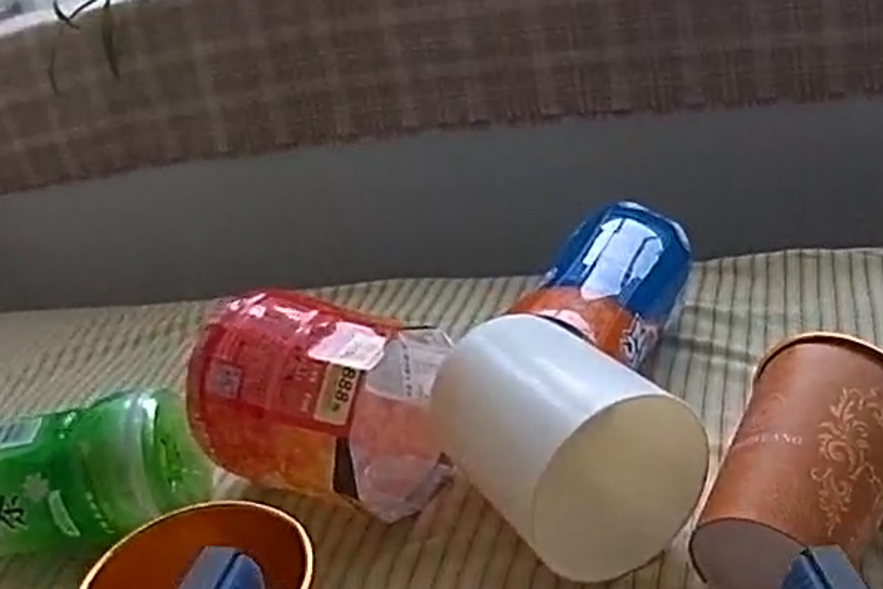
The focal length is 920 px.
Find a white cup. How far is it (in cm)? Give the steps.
Location: (586, 457)
Edges: (511, 524), (615, 360)
Apparent size = sqrt((615 - 511)^2 + (524 - 360)^2) = 194 px
Physical size ≈ 6.6 cm
Distance = focal length * physical size / apparent size = 920 * 6.6 / 194 = 31.3 cm
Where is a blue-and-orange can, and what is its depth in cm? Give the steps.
Location: (619, 281)
Edges: (560, 250), (679, 306)
Apparent size = sqrt((679 - 560)^2 + (306 - 250)^2) = 132 px
Physical size ≈ 6.0 cm
Distance = focal length * physical size / apparent size = 920 * 6.0 / 132 = 41.8 cm
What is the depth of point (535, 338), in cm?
34.0
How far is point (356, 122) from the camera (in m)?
0.612
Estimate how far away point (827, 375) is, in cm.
30.0
